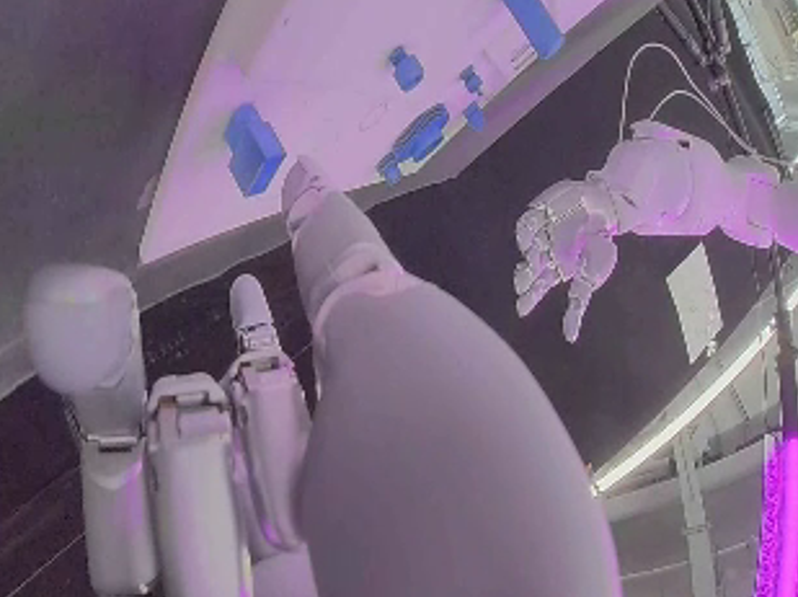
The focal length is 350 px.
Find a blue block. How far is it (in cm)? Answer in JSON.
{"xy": [259, 151], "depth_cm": 12.2}
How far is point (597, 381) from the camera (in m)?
1.03
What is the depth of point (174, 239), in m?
0.18
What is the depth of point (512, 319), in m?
1.05
